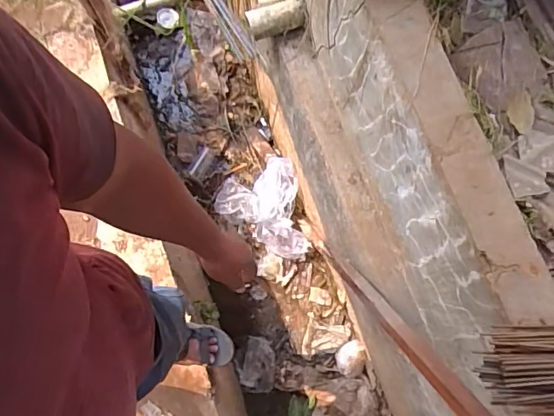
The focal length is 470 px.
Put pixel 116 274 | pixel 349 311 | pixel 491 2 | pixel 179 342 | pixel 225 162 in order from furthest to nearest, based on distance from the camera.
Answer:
pixel 225 162
pixel 349 311
pixel 491 2
pixel 179 342
pixel 116 274

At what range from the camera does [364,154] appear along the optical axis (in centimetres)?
143.7

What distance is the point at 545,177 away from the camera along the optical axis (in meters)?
1.012

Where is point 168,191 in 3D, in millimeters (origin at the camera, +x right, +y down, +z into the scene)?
(-117, -18, 510)

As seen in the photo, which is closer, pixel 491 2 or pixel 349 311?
pixel 491 2

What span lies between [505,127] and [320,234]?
881mm

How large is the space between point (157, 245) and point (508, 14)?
3.744 ft

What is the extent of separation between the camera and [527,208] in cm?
98.8

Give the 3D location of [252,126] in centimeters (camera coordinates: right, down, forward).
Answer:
(-11.0, -36.3, 211.6)

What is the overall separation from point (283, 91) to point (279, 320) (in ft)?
2.891

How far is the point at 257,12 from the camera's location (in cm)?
154.3

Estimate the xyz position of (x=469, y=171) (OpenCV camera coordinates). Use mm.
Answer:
(402, -76, 1000)

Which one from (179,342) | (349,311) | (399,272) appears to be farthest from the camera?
(349,311)

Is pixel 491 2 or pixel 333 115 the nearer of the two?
pixel 491 2

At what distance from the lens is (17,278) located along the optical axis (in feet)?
0.806

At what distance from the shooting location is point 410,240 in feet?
4.275

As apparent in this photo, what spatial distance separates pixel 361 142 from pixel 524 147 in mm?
473

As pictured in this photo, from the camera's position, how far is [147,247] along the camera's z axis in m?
1.439

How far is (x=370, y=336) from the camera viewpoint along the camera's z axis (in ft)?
5.330

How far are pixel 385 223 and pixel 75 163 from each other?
1233 mm

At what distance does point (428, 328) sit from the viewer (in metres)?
1.332

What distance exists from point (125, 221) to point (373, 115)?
924mm

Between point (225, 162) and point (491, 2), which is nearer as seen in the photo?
point (491, 2)
